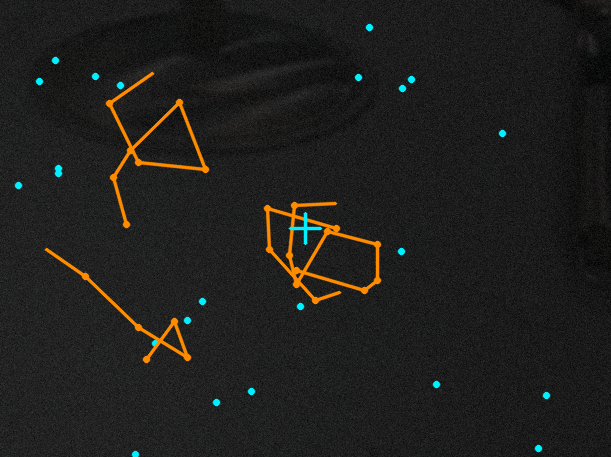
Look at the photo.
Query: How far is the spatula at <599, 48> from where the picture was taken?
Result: 18.8 inches
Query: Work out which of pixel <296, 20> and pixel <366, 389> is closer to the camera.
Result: Pixel <366, 389>
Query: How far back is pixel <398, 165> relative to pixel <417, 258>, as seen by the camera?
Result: 2.2 inches
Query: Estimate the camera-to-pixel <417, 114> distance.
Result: 17.1 inches
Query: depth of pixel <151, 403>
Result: 10.4 inches
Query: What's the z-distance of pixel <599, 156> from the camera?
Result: 14.9 inches
